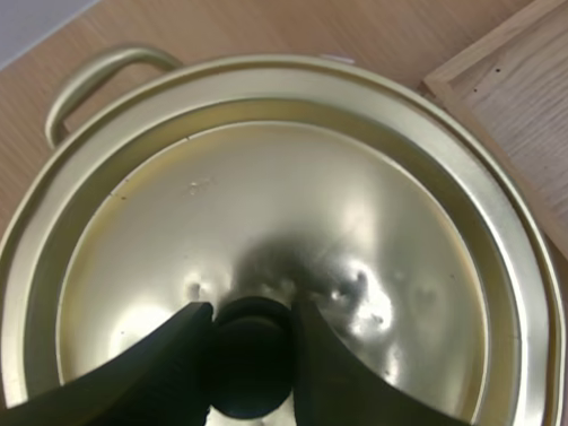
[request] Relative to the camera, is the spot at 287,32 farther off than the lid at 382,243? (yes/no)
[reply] Yes.
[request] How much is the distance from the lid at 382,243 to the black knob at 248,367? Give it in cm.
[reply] About 5.6 centimeters.
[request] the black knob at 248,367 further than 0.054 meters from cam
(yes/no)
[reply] Yes.
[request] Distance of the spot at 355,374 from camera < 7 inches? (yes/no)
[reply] Yes.
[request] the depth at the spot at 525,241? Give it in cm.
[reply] About 12.6 centimeters.
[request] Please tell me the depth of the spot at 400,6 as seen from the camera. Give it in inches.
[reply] About 8.9 inches.
